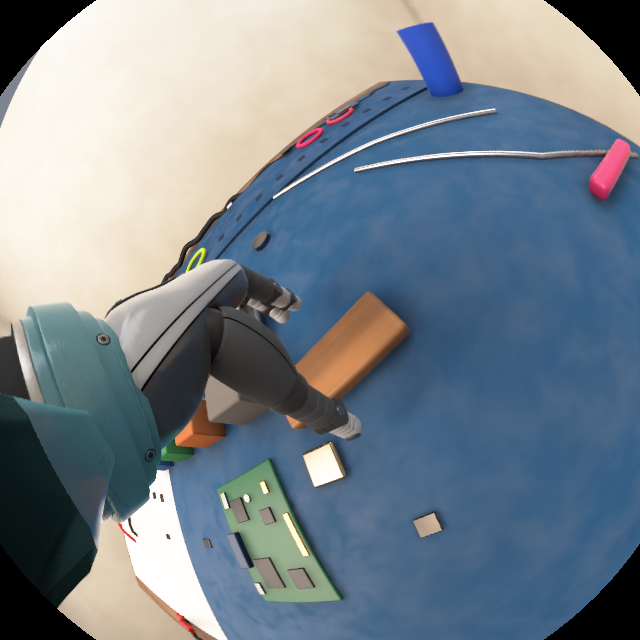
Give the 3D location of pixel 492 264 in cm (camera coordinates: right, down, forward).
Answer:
(14.0, -4.5, 15.2)

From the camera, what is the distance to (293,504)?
0.571 ft

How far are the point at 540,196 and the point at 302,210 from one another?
32.4 centimetres

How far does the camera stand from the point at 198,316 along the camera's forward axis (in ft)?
0.233

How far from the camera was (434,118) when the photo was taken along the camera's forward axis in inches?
9.98

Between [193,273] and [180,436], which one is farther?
[180,436]

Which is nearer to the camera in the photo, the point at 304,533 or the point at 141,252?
the point at 304,533

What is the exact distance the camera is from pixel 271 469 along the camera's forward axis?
0.649 ft

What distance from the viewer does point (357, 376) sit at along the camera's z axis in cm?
17.7

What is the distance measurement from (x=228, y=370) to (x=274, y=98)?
139.1 cm

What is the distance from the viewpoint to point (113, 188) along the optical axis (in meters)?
0.796

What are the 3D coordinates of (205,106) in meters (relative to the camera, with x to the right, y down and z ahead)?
(-0.570, -1.062, 0.725)

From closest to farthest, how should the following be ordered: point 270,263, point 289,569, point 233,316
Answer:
1. point 233,316
2. point 289,569
3. point 270,263

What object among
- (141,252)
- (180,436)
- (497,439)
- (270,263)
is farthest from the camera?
(141,252)

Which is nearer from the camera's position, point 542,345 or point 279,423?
point 542,345

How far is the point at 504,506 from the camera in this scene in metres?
0.085

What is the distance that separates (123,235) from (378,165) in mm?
1508

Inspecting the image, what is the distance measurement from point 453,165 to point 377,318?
216mm

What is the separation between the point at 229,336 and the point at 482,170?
0.291 meters

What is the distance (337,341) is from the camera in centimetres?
19.5

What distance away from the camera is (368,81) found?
836 millimetres

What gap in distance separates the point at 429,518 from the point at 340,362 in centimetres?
14.2

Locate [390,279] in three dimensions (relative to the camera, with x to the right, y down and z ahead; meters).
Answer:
(0.065, -0.037, 0.207)
